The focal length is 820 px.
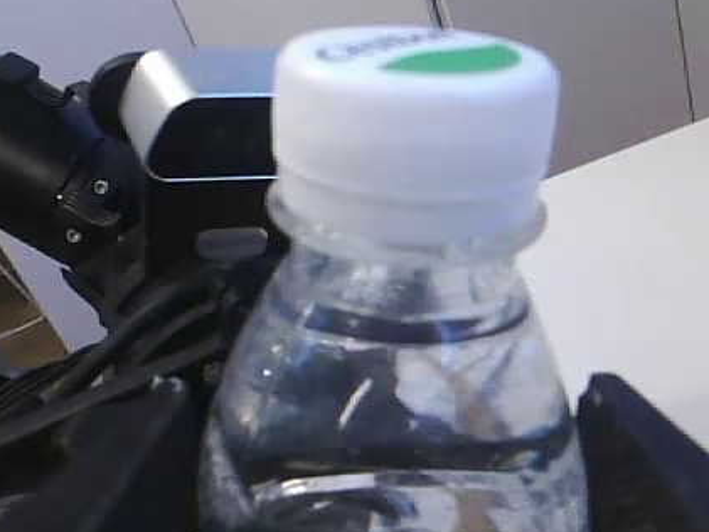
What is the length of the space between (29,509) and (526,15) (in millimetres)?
1314

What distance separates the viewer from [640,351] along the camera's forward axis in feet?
1.955

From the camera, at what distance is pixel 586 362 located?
60.4cm

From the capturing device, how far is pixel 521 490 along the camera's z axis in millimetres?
104

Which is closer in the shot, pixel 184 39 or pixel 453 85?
pixel 453 85

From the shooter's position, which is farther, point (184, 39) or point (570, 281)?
point (184, 39)

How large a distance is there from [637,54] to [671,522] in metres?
1.433

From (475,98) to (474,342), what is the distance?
0.031 meters

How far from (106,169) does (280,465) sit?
9.33 inches

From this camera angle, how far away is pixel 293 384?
10.7cm

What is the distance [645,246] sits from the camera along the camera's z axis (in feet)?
2.283

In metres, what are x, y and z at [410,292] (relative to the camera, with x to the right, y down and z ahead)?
(0.007, 0.003, 0.103)

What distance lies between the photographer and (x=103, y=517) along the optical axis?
0.086 meters

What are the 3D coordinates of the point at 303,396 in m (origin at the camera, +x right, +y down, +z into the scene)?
(-0.006, 0.017, 0.106)

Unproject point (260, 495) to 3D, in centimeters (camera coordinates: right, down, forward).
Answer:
(-1.2, 2.9, 10.5)

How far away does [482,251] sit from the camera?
0.101 meters

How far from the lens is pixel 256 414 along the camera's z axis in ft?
0.356

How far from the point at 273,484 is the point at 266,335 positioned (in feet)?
0.063

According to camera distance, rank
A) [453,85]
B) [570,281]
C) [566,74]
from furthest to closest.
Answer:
[566,74] > [570,281] > [453,85]

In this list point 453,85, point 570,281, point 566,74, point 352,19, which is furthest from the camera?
point 566,74

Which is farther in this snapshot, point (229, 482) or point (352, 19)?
point (352, 19)

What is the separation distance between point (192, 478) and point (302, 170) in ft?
0.149

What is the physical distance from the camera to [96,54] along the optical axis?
49.78 inches
